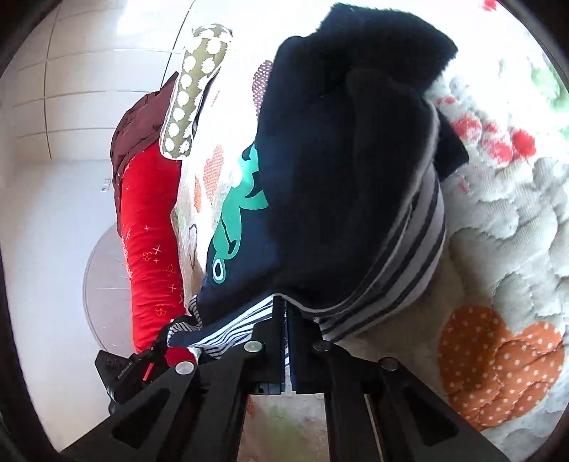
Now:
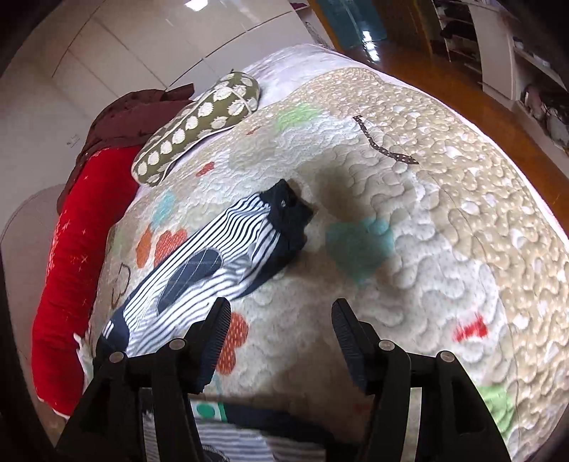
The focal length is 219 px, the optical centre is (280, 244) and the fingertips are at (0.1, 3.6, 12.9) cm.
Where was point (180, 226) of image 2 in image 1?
[215, 146]
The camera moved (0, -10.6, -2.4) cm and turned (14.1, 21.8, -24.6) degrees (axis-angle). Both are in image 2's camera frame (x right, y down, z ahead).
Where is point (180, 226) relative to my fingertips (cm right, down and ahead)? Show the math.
Same point in image 1: (215, 146)
Lens distortion: too large to triangulate
Depth by eye ≈ 31.6 cm
Right of the camera ≈ -15.6 cm
Down from the camera ≈ -2.8 cm
From the fingertips = (right, down, depth) - fingertips = (-15.6, -2.8, 31.6) - (0.1, 3.6, 12.9) = (-15.7, -6.4, 18.7) cm
Would the fingertips close on that exact spot? no
